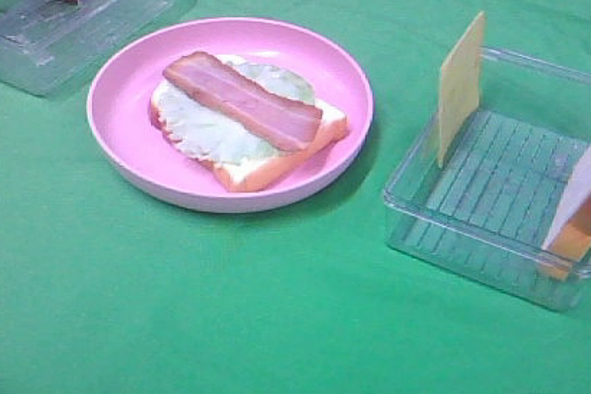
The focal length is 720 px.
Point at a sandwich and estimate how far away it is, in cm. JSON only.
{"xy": [250, 120], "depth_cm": 50.0}
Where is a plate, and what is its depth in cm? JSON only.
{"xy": [138, 151], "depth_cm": 51.2}
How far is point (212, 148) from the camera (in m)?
0.493
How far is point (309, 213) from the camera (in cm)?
48.8
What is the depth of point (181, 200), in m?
0.469
